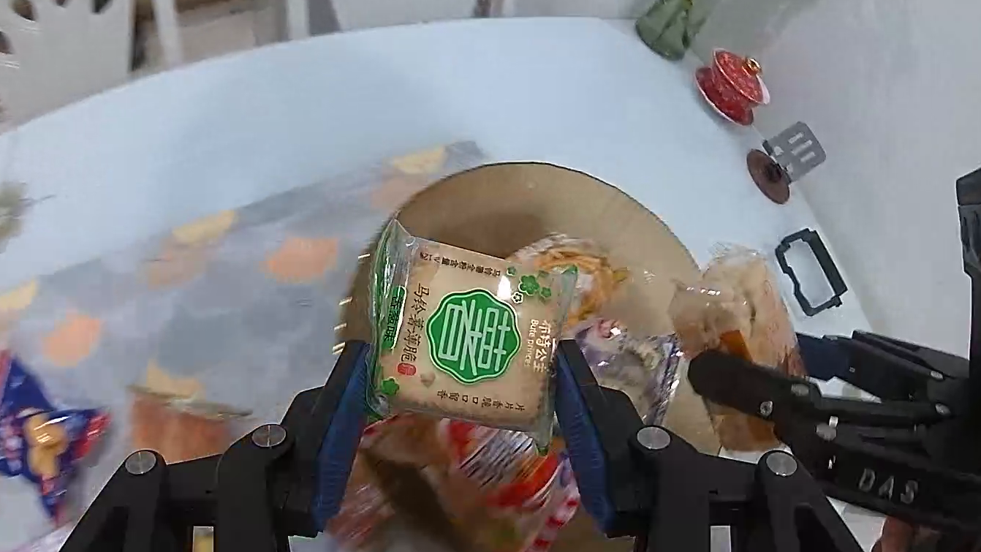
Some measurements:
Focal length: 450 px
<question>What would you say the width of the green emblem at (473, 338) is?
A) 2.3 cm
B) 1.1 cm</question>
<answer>A</answer>
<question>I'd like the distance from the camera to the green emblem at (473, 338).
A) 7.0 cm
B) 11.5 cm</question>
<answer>B</answer>
